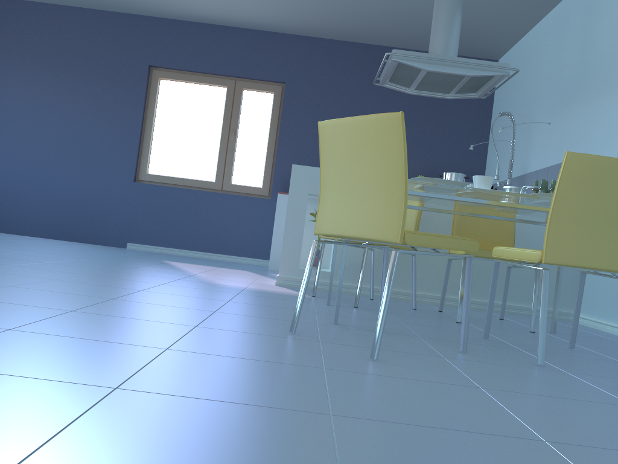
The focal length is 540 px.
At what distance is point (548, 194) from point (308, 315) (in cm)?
108

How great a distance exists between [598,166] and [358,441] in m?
1.34

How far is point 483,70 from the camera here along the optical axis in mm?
3560

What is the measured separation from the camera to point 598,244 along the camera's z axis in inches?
69.5

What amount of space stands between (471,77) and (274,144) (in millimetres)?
2558

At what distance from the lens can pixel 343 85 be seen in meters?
5.74

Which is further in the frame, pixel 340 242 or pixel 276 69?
pixel 276 69

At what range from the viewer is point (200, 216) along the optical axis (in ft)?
18.7

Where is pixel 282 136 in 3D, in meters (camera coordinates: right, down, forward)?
(-0.28, -1.02, 5.72)

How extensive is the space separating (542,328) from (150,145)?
4.88 meters

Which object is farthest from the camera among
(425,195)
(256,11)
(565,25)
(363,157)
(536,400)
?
(256,11)

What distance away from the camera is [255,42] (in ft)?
18.8

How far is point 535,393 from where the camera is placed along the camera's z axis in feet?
4.36

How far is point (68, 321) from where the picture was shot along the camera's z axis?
4.91ft

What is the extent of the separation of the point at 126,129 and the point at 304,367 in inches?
198

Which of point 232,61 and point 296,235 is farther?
point 232,61

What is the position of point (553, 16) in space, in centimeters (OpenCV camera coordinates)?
(204, -181, 448)

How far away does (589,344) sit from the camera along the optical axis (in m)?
2.44

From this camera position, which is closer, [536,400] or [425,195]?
[536,400]

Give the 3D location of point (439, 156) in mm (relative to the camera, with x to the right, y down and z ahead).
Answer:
(1394, -812, 5735)

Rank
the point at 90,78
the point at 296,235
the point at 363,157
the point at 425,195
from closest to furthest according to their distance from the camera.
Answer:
the point at 363,157
the point at 425,195
the point at 296,235
the point at 90,78

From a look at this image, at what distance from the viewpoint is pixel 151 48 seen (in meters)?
5.73

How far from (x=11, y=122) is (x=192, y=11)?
7.46ft
